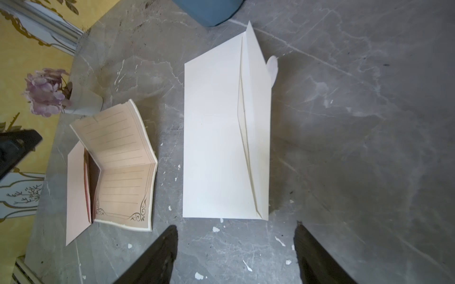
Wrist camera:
Were the paper at (111, 134) exchanged with an item placed at the very middle of the picture, in which direction, left or right, would the item be carried?
Left.

To drag the paper at (111, 134) toward the centre of the photo, which way should it be pulled, left or right?
Right.

